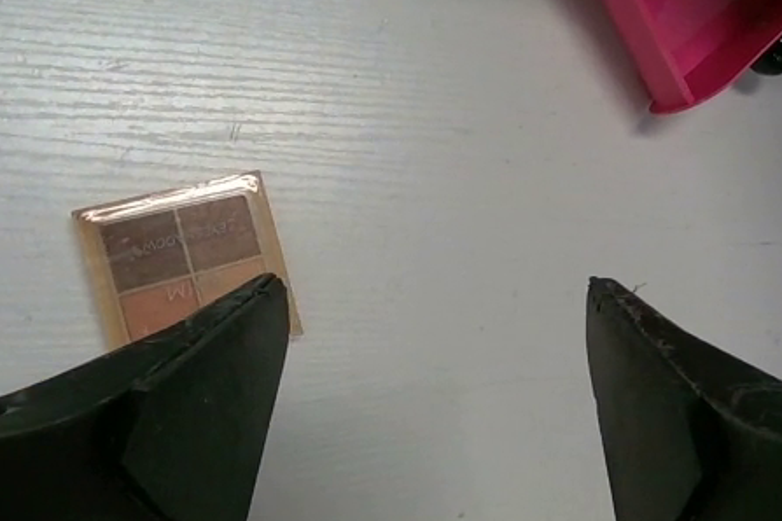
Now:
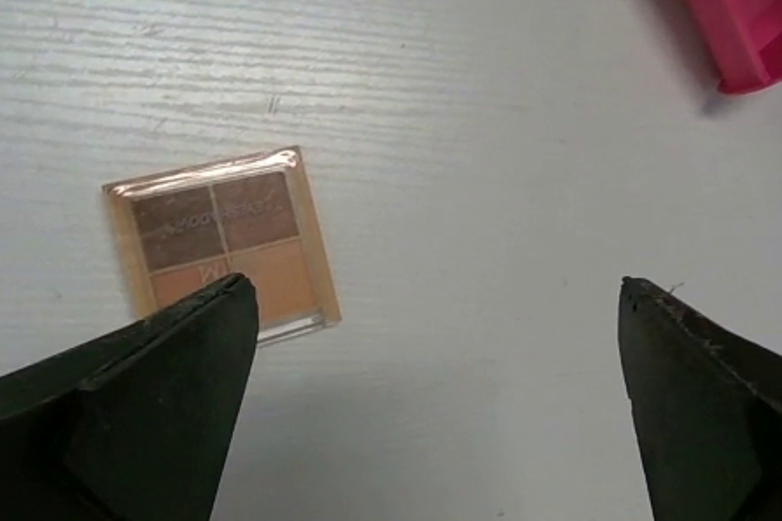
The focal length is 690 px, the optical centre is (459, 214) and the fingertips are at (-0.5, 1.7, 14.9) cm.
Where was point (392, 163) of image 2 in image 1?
[348, 185]
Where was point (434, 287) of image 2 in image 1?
[391, 301]
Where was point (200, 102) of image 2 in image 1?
[164, 131]
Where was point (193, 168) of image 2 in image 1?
[158, 194]
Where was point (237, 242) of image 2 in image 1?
[202, 262]
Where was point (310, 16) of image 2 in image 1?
[267, 49]
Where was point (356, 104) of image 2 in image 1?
[312, 130]
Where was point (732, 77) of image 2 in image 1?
[661, 99]
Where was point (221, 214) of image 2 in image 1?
[186, 236]
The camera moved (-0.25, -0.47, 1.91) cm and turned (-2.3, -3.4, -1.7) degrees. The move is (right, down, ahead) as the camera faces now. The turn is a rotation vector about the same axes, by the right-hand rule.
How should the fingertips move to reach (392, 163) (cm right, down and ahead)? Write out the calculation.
In image 1: (348, 185)
Lens distortion: small
Without the rotation = (348, 185) rotated by (2.3, 3.4, 1.7) degrees = (391, 155)
Parallax in y = 155 - 163 = -8 px, too small to triangulate
Depth by eye ≈ 27.3 cm
Right of the camera = (x - centre x) × depth / focal length = (392 - 459) × 27.3 / 690 = -2.7 cm
Down from the camera = (y - centre y) × depth / focal length = (163 - 214) × 27.3 / 690 = -2.0 cm
Offset = (right, down, depth) - fingertips = (-2.7, -2.0, 27.3) - (-0.5, 1.7, 14.9) = (-2.2, -3.7, 12.4) cm
Between the fingers? no
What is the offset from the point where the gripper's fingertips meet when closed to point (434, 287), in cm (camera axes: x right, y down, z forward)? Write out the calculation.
In image 1: (391, 301)
Lens distortion: small
Without the rotation = (391, 301) rotated by (2.3, 3.4, 1.7) degrees = (430, 271)
Parallax in y = 271 - 287 = -16 px
Pixels from centre = 271 - 214 = 57 px
Depth = (focal length × move down - pixels from centre × move ahead) / parallax = (690 × (-0.47) - 57 × 1.91) / (-16) = (-324.3 - 108.87) / (-16) = -433.17 / (-16) = 27.1 cm
Right of the camera = (x - centre x) × depth / focal length = (434 - 459) × 27.1 / 690 = -1.0 cm
Down from the camera = (y - centre y) × depth / focal length = (287 - 214) × 27.1 / 690 = 2.9 cm
Offset = (right, down, depth) - fingertips = (-1.0, 2.9, 27.1) - (-0.5, 1.7, 14.9) = (-0.5, 1.2, 12.2) cm
Between the fingers? no
